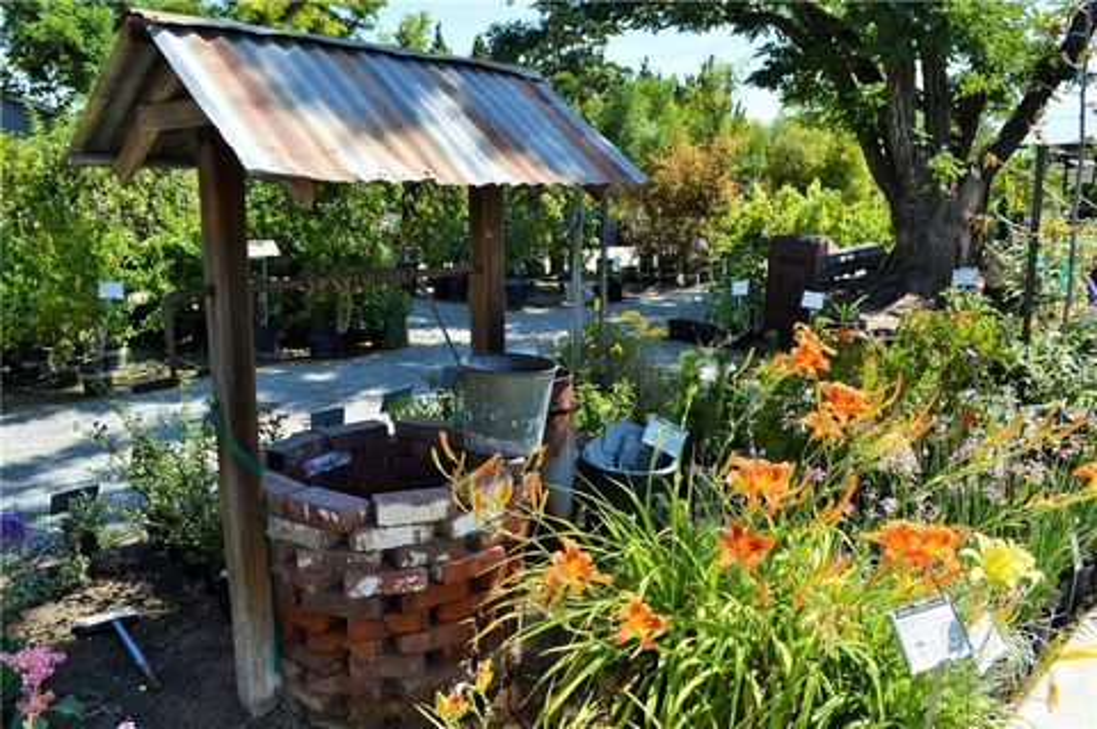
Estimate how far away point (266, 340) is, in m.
8.789
